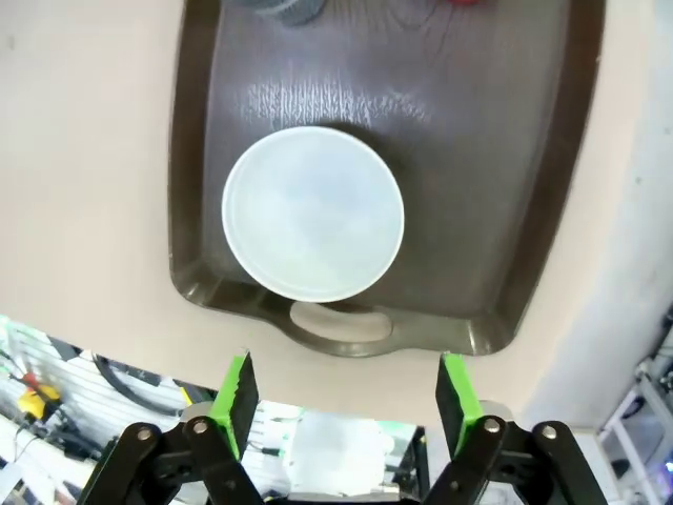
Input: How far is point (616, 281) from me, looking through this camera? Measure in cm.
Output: 125.9
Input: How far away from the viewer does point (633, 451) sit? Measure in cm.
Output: 136.9
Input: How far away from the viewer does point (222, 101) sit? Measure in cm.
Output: 25.4
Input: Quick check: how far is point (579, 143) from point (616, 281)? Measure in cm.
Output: 143.0
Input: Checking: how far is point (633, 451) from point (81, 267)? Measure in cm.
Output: 230.8
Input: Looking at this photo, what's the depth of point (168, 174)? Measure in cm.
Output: 25.6
